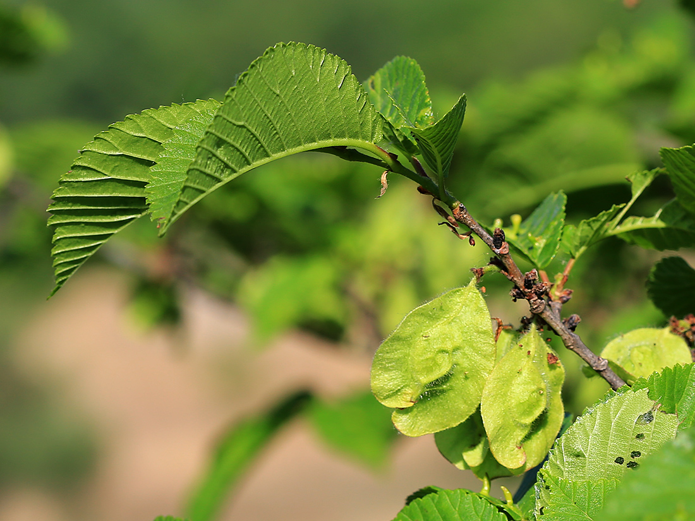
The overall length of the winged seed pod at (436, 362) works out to 3.1 cm.
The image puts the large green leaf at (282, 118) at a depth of 15.7 cm.
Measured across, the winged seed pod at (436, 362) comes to 2.0 cm.
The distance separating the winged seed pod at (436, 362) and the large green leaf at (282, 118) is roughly 5.4 cm.
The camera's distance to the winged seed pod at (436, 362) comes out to 17.0 cm.
